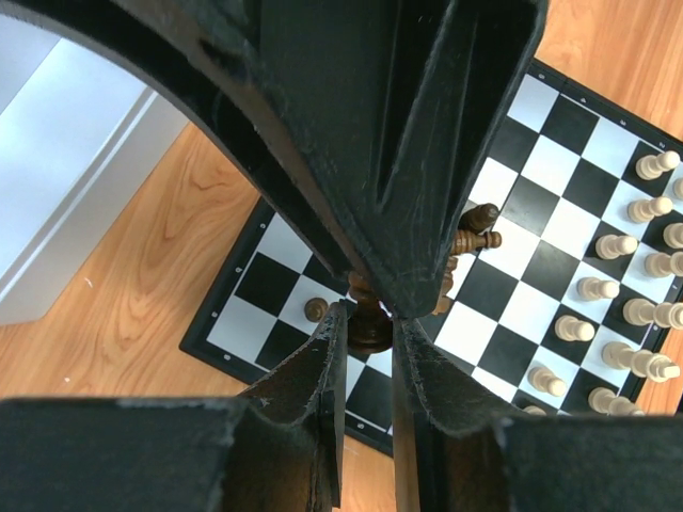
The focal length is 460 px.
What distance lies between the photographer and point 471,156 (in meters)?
0.108

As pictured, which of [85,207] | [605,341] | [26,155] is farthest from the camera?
[26,155]

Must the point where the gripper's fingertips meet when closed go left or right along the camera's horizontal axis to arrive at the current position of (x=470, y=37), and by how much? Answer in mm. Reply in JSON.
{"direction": "right", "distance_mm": 18}

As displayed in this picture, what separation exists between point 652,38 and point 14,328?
487 millimetres

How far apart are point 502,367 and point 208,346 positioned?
18.9 centimetres

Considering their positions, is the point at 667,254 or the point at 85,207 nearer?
the point at 85,207

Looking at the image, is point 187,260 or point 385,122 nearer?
point 385,122

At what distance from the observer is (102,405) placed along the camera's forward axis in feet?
0.118

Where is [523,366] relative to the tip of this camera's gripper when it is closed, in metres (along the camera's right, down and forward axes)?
(0.110, 0.054, 0.145)

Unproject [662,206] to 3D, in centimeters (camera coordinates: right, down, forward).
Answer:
(20.1, -3.1, 27.3)

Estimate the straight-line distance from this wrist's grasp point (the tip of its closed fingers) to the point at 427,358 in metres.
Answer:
0.053

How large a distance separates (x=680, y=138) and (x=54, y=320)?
17.84 inches

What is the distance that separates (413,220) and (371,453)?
24.5cm

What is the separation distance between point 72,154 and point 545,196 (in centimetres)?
31.6

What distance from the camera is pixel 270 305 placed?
29.7cm

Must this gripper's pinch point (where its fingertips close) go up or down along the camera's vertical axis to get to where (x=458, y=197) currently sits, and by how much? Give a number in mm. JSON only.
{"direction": "up", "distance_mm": 33}

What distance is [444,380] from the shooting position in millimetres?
85

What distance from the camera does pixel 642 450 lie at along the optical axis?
0.103 feet

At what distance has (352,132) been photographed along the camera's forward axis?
0.289 ft

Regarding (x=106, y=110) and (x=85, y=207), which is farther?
(x=106, y=110)

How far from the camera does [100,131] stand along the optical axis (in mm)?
318

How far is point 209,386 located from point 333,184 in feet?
0.846

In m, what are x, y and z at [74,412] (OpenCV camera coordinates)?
(-0.020, 0.012, 0.036)

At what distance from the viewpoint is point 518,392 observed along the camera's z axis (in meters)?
0.293

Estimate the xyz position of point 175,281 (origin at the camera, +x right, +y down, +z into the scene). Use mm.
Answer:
(-109, 17, 314)

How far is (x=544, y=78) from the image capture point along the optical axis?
11.96 inches

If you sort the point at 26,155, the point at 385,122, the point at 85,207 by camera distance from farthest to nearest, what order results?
the point at 26,155
the point at 85,207
the point at 385,122
